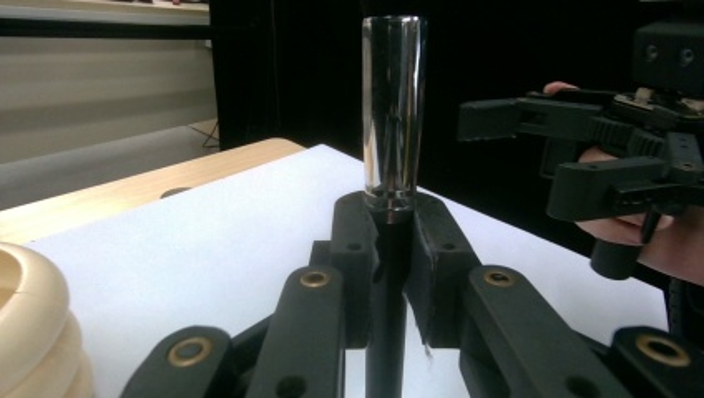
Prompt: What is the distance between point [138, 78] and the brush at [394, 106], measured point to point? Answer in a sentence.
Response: The vector from point [138, 78] to the brush at [394, 106] has a length of 166.5 cm.

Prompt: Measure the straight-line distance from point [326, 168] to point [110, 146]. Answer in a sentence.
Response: Taking depth into account, point [326, 168] and point [110, 146] are 154.0 cm apart.

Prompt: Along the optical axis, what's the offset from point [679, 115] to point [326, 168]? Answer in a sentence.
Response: The depth of point [326, 168] minus the depth of point [679, 115] comes out to 36.9 cm.

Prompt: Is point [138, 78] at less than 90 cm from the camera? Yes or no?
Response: no

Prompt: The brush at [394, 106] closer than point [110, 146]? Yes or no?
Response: yes

